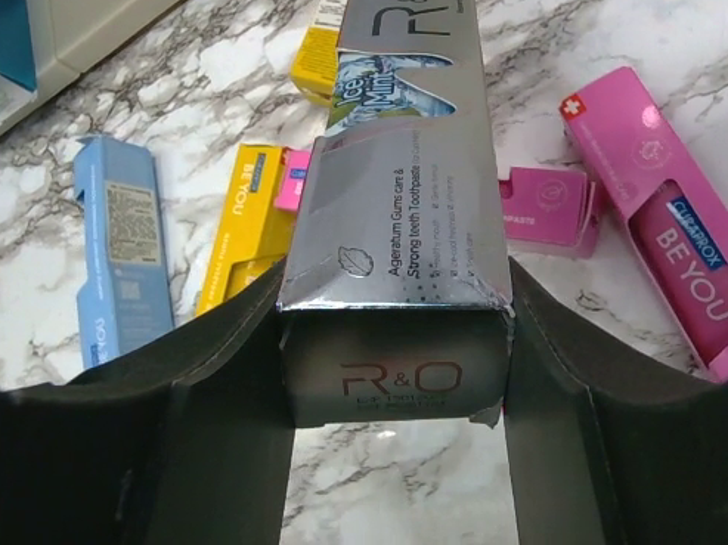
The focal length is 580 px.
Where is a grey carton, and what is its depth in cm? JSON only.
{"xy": [395, 294], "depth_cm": 10.7}
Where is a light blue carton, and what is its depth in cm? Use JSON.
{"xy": [123, 300], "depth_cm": 33.4}
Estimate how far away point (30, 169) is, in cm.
46.0
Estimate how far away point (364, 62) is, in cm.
17.9
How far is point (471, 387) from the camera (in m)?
0.115
